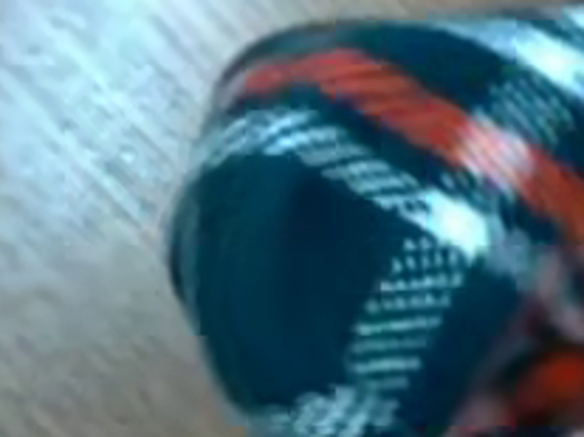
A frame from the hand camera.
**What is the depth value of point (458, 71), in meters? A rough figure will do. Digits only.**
0.07

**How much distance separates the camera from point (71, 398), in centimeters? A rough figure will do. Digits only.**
14

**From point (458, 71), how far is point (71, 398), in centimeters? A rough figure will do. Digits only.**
9

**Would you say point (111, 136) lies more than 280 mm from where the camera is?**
Nope

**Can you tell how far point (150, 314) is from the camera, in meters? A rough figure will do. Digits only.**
0.15

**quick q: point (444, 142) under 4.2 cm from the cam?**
Nope

